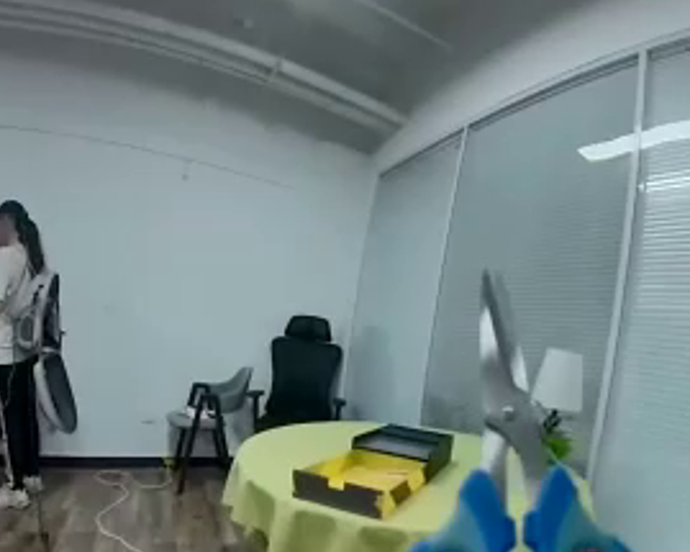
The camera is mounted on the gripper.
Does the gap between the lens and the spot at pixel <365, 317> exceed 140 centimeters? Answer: yes
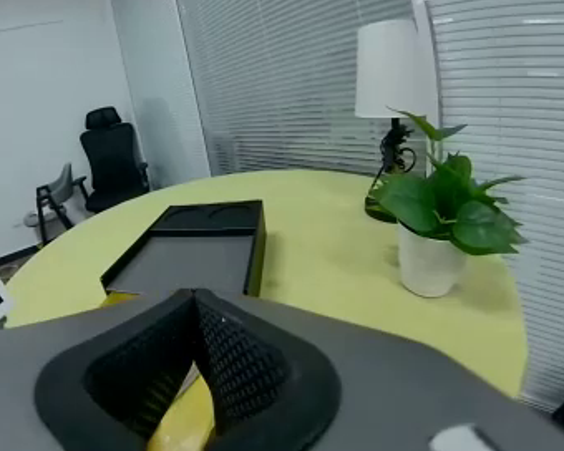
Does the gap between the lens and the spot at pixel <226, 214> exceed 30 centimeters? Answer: yes
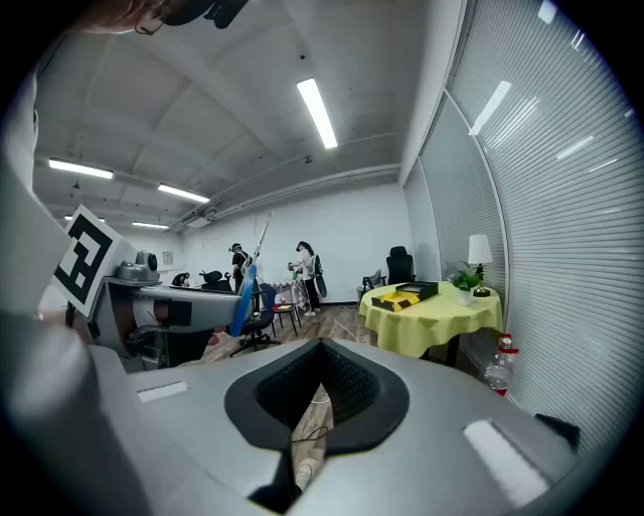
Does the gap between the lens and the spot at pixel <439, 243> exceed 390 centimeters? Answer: no
